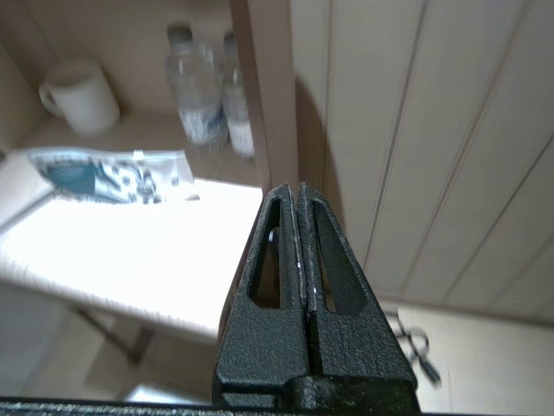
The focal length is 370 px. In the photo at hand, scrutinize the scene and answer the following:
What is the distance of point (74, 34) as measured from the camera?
0.622 meters

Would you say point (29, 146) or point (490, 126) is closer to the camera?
point (490, 126)

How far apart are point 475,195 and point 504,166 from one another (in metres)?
0.074

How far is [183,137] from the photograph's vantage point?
0.606m

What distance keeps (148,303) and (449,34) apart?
0.454m

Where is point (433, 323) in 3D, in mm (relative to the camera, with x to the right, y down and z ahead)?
(409, 304, 991)

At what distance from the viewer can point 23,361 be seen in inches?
47.04

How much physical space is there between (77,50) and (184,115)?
270 mm

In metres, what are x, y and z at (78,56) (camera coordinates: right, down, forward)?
(-0.360, -0.274, 0.653)

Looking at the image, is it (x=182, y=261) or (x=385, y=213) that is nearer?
(x=182, y=261)

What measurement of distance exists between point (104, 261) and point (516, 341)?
95.5cm

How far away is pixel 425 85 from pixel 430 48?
0.160 feet

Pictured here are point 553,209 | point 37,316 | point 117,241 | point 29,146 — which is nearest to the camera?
point 117,241

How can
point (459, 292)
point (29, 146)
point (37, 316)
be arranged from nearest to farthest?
point (29, 146)
point (459, 292)
point (37, 316)

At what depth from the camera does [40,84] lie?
0.687m

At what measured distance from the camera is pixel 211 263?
46.5 cm

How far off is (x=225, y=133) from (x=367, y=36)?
0.880 feet

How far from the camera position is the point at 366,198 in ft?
2.177

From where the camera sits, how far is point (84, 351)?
1205 millimetres

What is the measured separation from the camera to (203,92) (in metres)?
0.534

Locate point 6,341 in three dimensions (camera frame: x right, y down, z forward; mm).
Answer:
(-938, 461, 1240)

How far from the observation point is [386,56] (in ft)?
1.423

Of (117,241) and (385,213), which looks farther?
(385,213)
